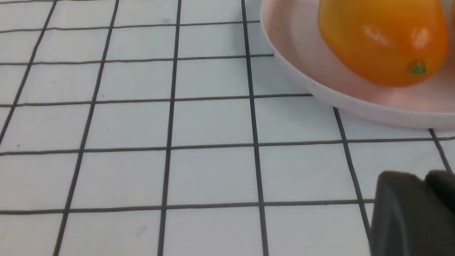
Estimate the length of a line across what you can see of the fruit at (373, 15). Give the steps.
True size: about 6.9 cm
Edges: (319, 15), (443, 15)
Apparent size = 443 - 319 = 124 px
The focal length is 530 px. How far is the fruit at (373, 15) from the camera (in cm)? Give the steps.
Depth = focal length * true size / apparent size = 530 * 6.9 / 124 = 29.5 cm
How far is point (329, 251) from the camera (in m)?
0.24
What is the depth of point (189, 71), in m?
0.34
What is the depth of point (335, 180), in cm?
27.2
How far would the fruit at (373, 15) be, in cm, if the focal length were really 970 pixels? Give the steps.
Depth = focal length * true size / apparent size = 970 * 6.9 / 124 = 54.0 cm
